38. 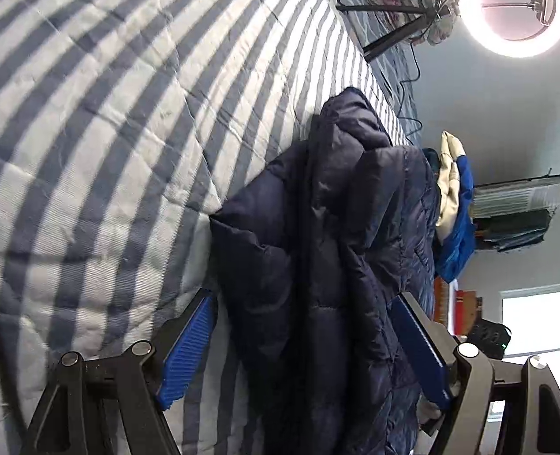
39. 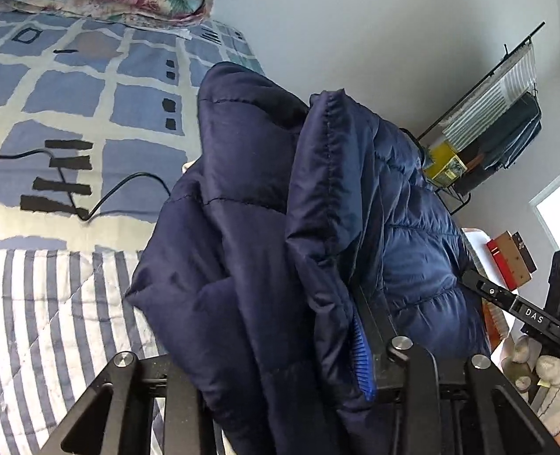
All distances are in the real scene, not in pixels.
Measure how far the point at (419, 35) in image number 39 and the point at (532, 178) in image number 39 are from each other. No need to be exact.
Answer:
237 cm.
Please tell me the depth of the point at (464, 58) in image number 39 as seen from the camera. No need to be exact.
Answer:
116 cm.
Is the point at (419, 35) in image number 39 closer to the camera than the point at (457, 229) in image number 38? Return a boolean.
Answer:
False
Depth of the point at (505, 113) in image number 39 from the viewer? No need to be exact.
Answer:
137 cm.
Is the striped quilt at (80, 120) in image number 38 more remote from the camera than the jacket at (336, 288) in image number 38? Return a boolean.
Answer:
False
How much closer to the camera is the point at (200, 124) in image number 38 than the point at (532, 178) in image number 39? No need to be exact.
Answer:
188 cm.
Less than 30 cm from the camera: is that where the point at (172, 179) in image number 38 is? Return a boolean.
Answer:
True
